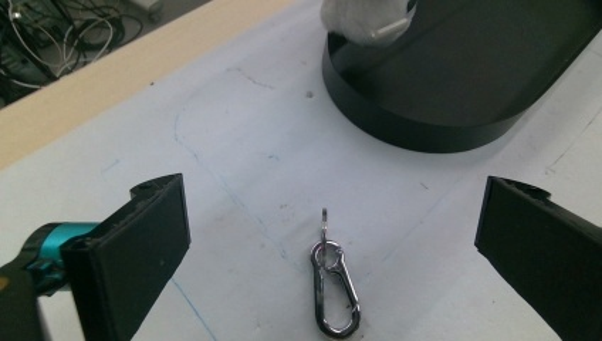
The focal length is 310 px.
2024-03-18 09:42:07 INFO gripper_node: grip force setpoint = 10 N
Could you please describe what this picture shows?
A silver carabiner lies on a white, marked surface between two black gripper fingers, with a black tray with rounded ends behind it and some cables in the top left corner.

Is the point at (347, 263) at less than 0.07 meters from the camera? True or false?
False

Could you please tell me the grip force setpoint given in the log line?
10 N

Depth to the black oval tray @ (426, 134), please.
0.184 meters

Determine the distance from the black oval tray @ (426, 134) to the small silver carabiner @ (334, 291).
0.105 meters

